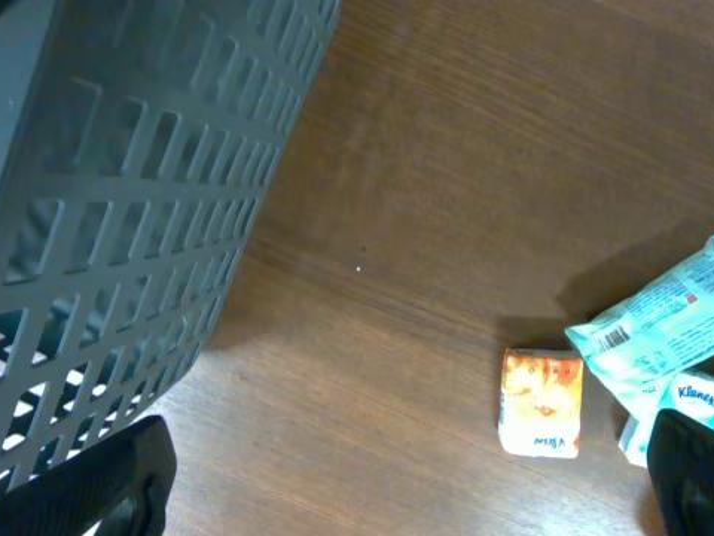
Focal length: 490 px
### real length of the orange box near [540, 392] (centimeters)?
7.8 centimeters.

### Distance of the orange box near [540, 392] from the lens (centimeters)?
34.5 centimeters.

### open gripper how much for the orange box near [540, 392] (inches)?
2.2 inches.

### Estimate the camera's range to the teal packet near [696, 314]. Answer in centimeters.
31.7 centimeters.

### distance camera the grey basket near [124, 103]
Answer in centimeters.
15.9 centimeters.

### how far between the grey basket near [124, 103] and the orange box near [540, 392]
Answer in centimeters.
30.0 centimeters.

